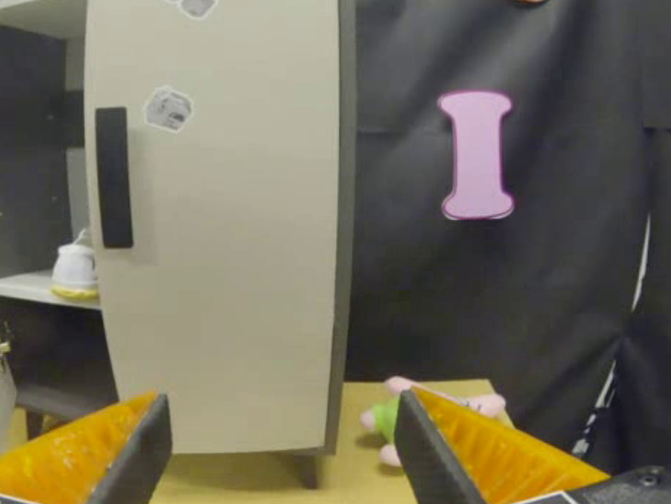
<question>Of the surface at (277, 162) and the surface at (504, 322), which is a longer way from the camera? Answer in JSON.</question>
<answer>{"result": "surface at (504, 322)"}</answer>
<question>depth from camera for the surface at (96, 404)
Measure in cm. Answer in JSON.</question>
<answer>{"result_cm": 58.1}</answer>
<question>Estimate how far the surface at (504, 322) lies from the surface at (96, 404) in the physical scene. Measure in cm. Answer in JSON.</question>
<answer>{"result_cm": 93.4}</answer>
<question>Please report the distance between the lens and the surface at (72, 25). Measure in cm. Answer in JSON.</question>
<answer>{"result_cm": 57.9}</answer>
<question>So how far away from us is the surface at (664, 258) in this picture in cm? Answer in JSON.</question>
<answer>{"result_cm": 95.4}</answer>
